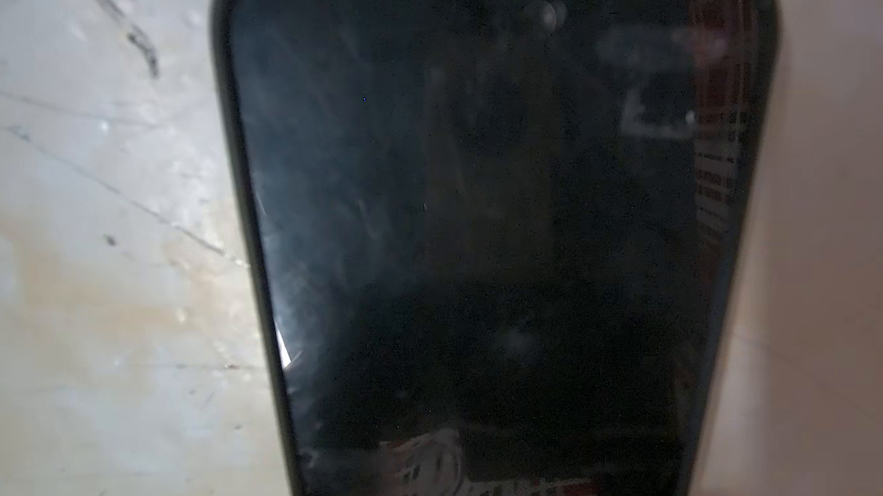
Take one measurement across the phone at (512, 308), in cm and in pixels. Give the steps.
True span ≈ 8.1 cm
Edge pixels: (260, 308), (724, 308)
Span in the image = 724 - 260 = 464 px
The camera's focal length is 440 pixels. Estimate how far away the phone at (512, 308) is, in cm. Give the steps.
Distance = focal length · true span / span in the image = 440 · 8.1 / 464 = 7.7 cm
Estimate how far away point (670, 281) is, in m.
0.076
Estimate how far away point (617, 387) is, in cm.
8.1
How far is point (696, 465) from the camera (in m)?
0.093
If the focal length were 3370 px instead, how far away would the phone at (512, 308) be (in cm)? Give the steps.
Distance = focal length · true span / span in the image = 3370 · 8.1 / 464 = 58.8 cm
